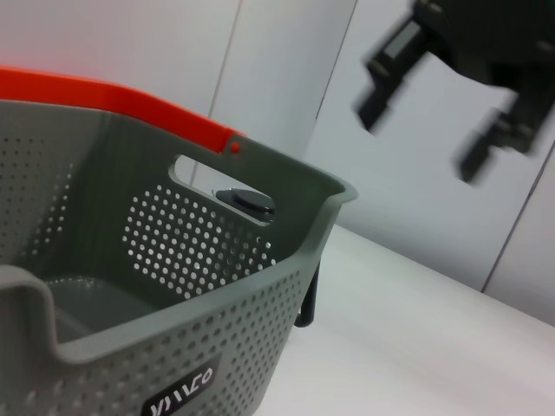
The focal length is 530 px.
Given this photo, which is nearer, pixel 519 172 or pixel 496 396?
pixel 496 396

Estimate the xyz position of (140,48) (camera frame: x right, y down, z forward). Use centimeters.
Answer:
(-12.6, -15.7, 50.9)

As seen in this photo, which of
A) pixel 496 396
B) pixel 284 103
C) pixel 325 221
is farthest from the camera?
pixel 284 103

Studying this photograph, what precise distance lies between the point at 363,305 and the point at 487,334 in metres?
0.18

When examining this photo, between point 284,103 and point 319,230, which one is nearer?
point 319,230

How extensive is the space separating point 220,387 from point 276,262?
0.15m

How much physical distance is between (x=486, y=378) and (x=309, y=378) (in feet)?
0.78

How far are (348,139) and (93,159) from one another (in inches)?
23.38

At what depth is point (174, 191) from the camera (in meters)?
0.48

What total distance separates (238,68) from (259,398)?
430 millimetres

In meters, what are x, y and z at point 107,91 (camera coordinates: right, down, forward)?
(-0.143, -0.105, 0.462)

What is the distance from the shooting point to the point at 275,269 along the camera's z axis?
294mm

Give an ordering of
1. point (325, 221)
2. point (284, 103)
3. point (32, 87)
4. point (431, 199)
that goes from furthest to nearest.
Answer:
point (431, 199), point (284, 103), point (32, 87), point (325, 221)

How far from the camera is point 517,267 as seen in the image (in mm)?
916

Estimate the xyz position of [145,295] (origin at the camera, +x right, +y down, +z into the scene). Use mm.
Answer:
(-120, 79, 503)

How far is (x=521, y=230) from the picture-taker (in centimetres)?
90.2

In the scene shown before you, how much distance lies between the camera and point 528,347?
0.72 meters

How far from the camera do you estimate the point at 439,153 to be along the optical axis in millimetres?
928

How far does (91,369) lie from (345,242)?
739 millimetres

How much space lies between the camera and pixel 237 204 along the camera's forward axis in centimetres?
51.5

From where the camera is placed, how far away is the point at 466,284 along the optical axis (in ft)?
3.13

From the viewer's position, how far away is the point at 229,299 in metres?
0.25

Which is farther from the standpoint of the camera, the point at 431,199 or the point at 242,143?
the point at 431,199
